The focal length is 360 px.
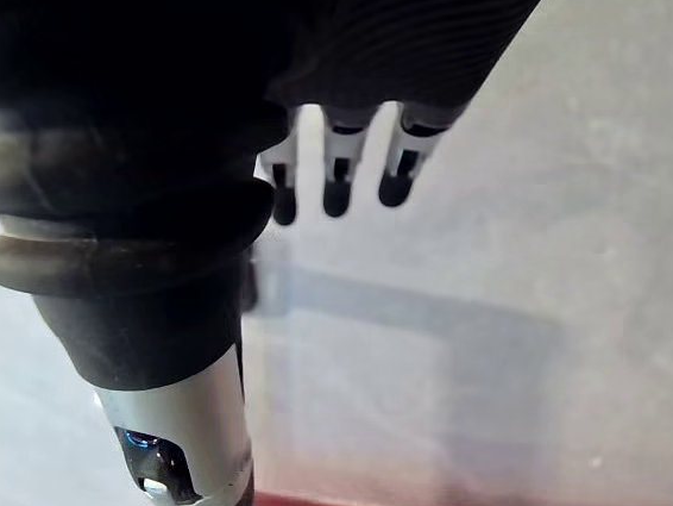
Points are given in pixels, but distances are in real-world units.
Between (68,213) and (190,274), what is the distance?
0.018 meters

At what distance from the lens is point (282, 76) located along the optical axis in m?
0.060

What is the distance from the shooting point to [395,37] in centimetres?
6.7

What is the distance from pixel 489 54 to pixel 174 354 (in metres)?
0.083

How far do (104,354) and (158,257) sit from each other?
0.021 m

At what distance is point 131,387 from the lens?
0.060 m

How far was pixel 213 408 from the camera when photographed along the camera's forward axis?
0.226ft

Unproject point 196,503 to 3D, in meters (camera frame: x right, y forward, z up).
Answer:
(-0.030, 0.074, -0.053)

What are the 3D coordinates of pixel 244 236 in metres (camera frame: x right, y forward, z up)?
(-0.016, 0.062, 0.003)

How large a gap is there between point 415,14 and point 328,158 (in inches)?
4.34

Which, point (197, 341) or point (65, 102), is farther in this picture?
point (197, 341)

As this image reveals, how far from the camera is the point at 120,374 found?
0.059 m

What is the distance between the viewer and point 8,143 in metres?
0.041

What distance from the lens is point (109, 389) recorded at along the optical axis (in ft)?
0.198

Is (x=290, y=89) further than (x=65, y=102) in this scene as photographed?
Yes

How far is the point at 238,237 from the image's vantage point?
6.1 centimetres

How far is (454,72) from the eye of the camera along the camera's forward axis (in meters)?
0.078

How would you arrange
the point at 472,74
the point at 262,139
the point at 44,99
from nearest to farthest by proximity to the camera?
the point at 44,99, the point at 262,139, the point at 472,74

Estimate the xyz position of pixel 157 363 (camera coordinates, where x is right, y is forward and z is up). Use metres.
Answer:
(-0.030, 0.059, -0.019)

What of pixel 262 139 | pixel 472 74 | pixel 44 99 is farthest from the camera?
pixel 472 74
